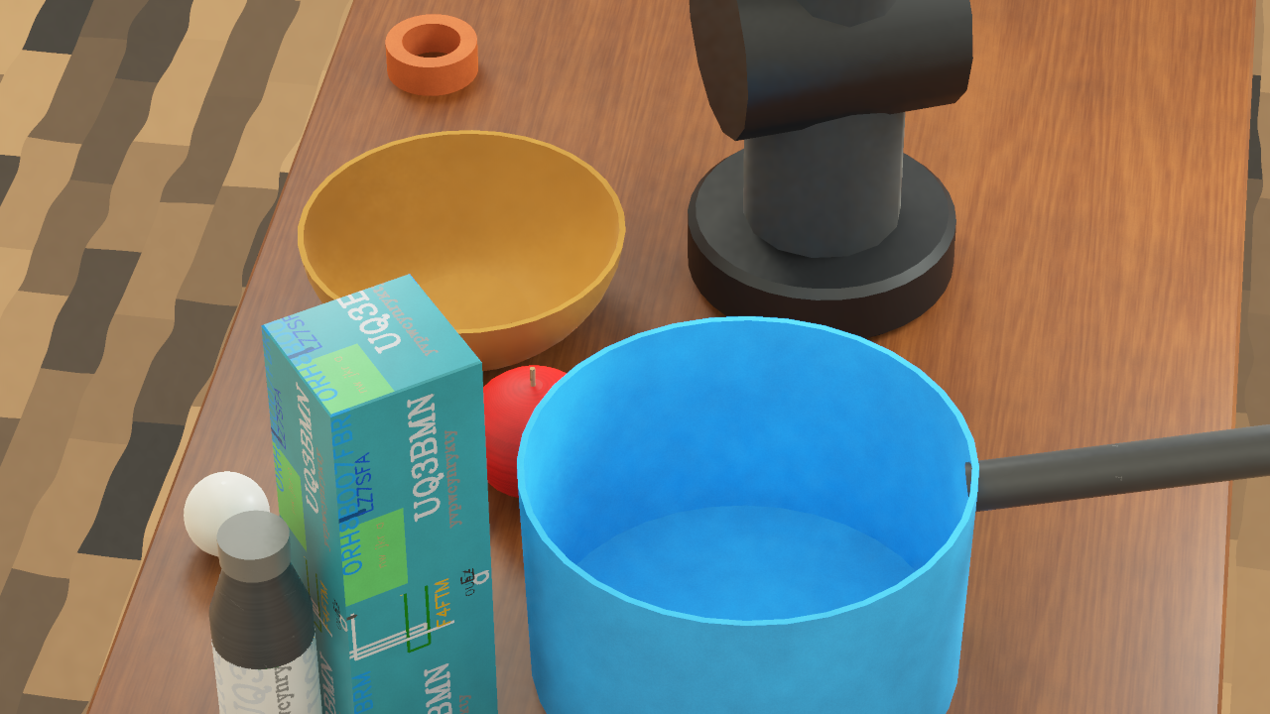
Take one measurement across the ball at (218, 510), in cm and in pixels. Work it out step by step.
True span ≈ 3.9 cm
Edge pixels: (190, 536), (252, 480)
Span in pixels = sqrt((252 - 190)^2 + (536 - 480)^2) = 84 px
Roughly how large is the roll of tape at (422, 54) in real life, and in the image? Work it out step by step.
True span ≈ 4.9 cm
Edge pixels: (386, 57), (477, 52)
Span in pixels = sqrt((477 - 386)^2 + (57 - 52)^2) = 91 px
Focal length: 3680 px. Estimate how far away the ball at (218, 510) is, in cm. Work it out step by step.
Depth = focal length * true span / span in pixels = 3680 * 3.9 / 84 = 170.9 cm
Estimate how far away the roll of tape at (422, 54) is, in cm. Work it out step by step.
Depth = focal length * true span / span in pixels = 3680 * 4.9 / 91 = 198.2 cm
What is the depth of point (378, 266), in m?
1.861
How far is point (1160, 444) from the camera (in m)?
1.578
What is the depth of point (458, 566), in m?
1.550
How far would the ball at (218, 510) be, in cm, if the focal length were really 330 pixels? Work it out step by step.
Depth = focal length * true span / span in pixels = 330 * 3.9 / 84 = 15.3 cm
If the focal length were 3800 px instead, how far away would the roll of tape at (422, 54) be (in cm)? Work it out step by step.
Depth = focal length * true span / span in pixels = 3800 * 4.9 / 91 = 204.6 cm
